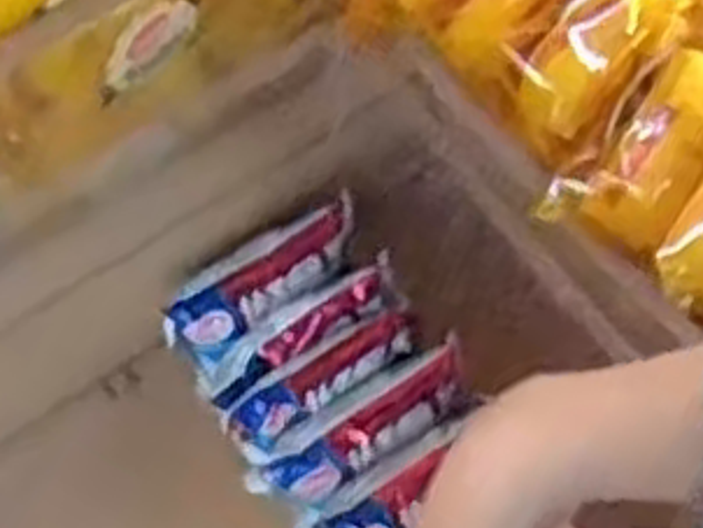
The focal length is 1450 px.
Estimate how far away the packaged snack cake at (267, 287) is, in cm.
63.1
